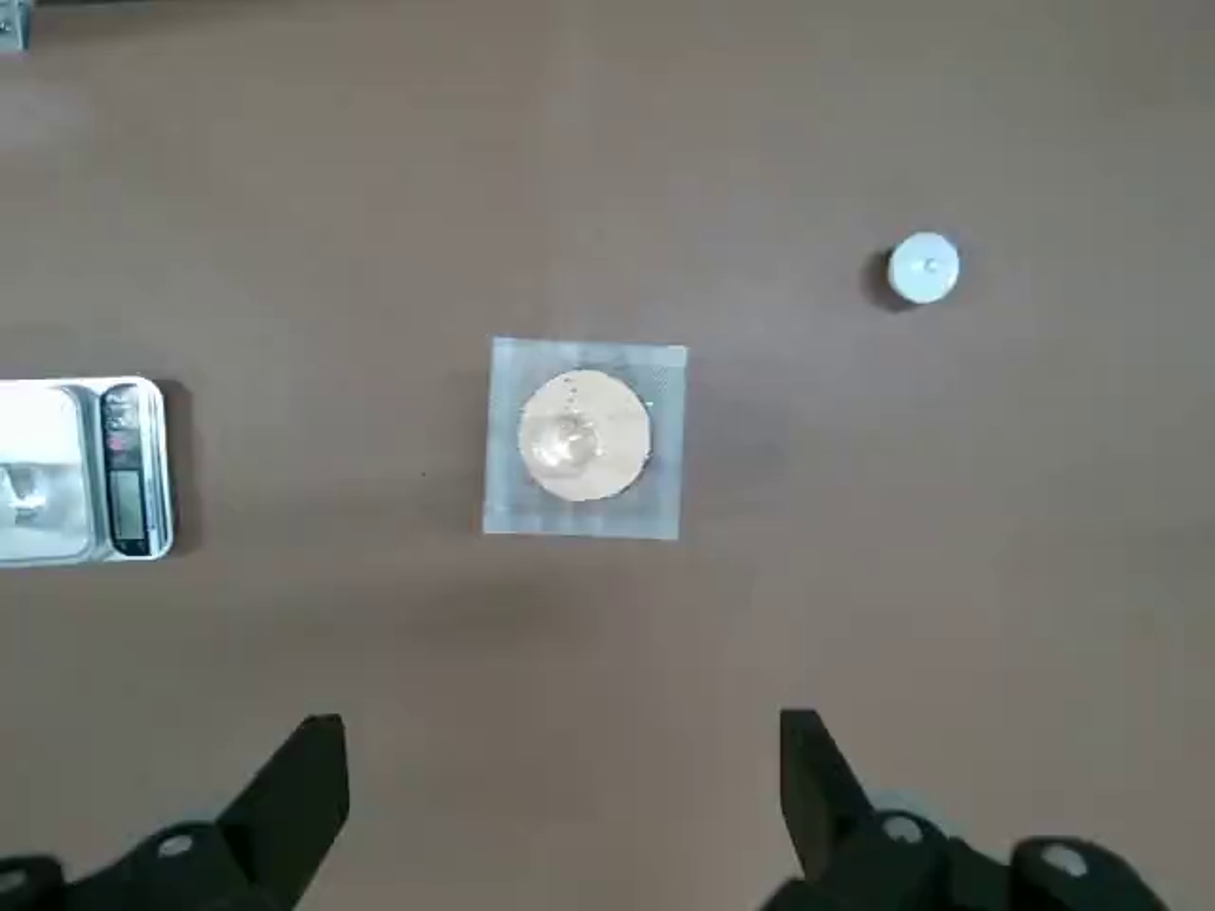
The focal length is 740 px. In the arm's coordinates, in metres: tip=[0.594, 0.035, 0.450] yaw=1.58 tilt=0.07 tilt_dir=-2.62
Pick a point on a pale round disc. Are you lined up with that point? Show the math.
Pale round disc: pixel (604, 475)
Where the gripper would land: (616, 516)
Error right in the image ≈ -0.007 m
Error up in the image ≈ 0.028 m
Image right, in the arm's axes = (cos(yaw), sin(yaw)) = (cos(1.58), sin(1.58)) = (-0.009, 1.000)
Image up, in the arm's axes = (-sin(yaw), cos(yaw)) = (-1.000, -0.009)
Move = error right * image right + error up * image up = -0.007 * (-0.009, 1.000) + 0.028 * (-1.000, -0.009) = (-0.028, -0.007) m
Target = tip + move = (0.594, 0.035) + (-0.028, -0.007) = (0.566, 0.028) m
Distance to move = sqrt((-0.028)^2 + (-0.007)^2) = 0.029 m
Lined up (within 0.02 m)? 0.029 >= 0.02, so no
